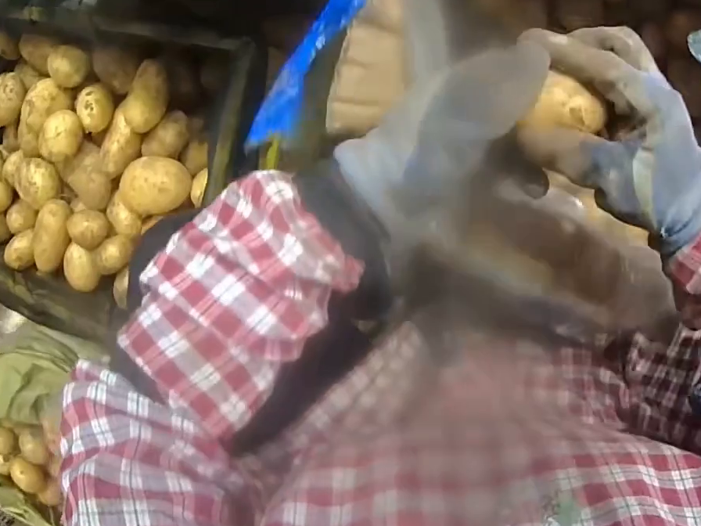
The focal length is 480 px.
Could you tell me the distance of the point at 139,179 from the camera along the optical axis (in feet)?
1.793

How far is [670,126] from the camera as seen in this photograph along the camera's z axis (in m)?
0.207

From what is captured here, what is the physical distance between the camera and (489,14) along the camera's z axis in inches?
21.56

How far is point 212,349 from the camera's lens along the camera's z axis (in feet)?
0.821

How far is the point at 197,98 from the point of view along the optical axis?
0.596 m

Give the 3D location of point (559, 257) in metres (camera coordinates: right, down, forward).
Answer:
(0.161, -0.003, 0.350)

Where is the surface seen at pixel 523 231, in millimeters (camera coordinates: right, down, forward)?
(130, -23, 347)

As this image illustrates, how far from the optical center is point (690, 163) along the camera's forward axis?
211 mm

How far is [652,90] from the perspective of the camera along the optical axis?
205 mm

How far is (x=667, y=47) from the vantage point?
46.6 cm

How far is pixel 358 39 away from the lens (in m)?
0.280
